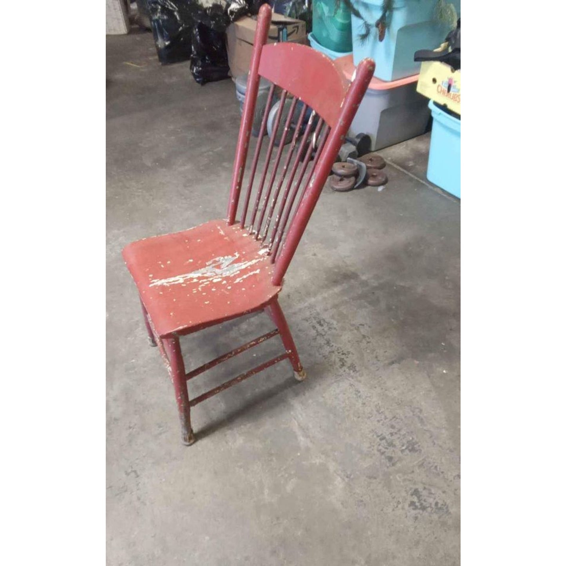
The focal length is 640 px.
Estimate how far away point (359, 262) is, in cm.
220.6
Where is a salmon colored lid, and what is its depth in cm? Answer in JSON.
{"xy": [375, 81], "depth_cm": 254.4}
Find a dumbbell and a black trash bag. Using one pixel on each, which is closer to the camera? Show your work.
Dumbbell: pixel (355, 147), depth ≈ 262.0 cm
Black trash bag: pixel (208, 55), depth ≈ 333.8 cm
Comparison: 262.0 < 333.8
Answer: dumbbell
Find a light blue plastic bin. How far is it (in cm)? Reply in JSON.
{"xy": [444, 151], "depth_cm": 243.5}
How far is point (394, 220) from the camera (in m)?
2.37
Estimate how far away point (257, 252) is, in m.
1.73
